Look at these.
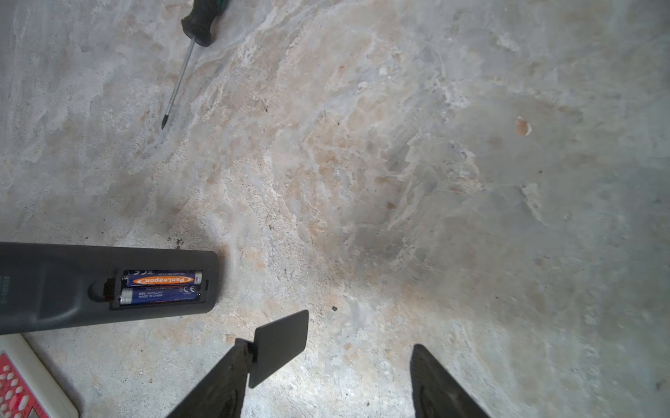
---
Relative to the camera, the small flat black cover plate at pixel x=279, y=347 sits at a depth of 11.2 cm.
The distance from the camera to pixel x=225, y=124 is 19.9 cm.
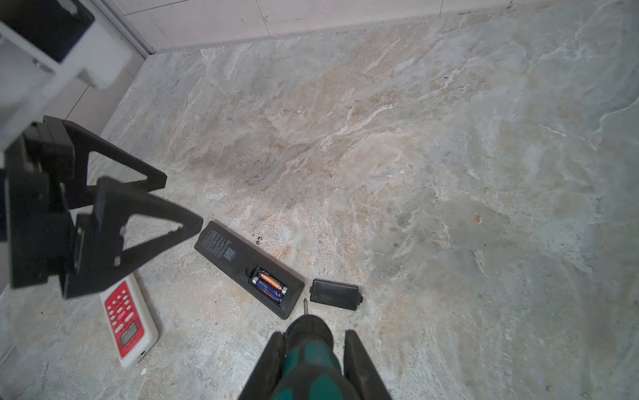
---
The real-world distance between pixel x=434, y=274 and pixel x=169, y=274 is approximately 35.7 cm.
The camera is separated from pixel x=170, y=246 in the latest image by 16.8 cm.
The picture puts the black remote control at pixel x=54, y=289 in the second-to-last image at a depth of 11.9 cm.
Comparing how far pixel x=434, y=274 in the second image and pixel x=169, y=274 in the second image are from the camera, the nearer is pixel x=434, y=274 in the second image.
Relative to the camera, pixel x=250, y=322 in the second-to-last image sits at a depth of 18.1 cm.
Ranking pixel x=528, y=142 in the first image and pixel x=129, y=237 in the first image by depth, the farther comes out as pixel x=129, y=237 in the first image.
